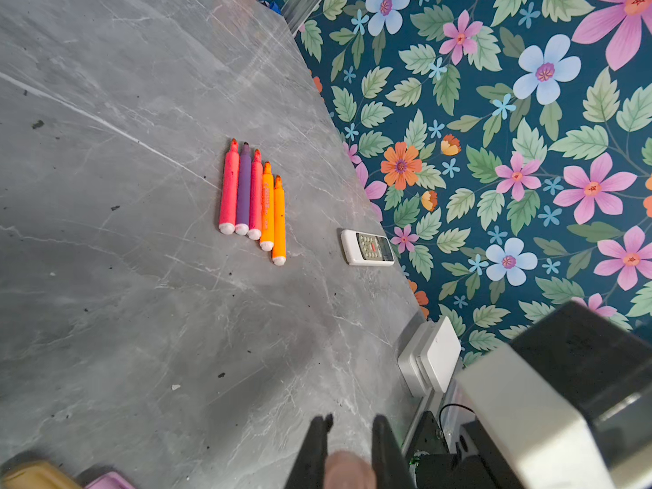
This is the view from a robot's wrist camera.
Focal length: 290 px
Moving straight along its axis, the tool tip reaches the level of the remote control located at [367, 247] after 39.4 centimetres.
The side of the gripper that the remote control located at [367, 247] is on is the right.
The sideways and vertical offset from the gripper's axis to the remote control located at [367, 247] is 2.1 centimetres to the right and 11.4 centimetres down.
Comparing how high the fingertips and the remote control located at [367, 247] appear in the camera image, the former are lower.
